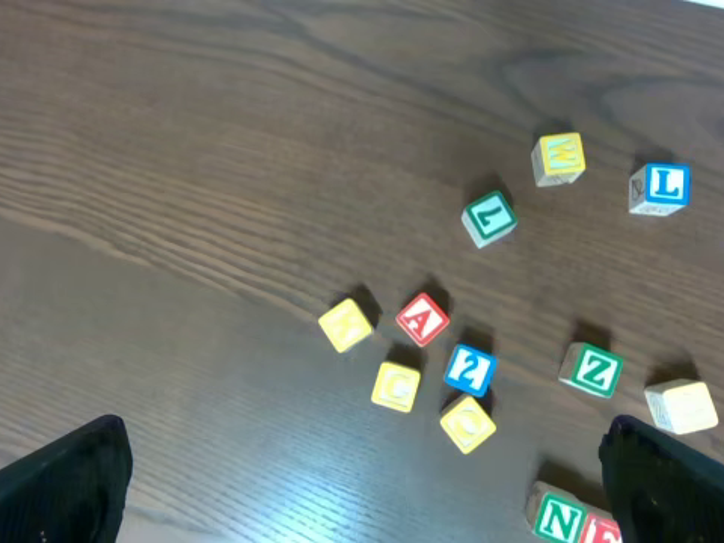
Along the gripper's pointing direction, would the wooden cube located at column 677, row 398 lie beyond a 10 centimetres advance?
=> yes
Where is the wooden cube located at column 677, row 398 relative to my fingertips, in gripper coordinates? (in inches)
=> right: 8.6 inches, down: 6.0 inches and forward: 7.5 inches
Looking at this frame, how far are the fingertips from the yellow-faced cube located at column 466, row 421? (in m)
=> 0.272 metres
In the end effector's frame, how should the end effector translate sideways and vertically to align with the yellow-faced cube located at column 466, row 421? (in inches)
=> right: 3.0 inches and down: 6.9 inches
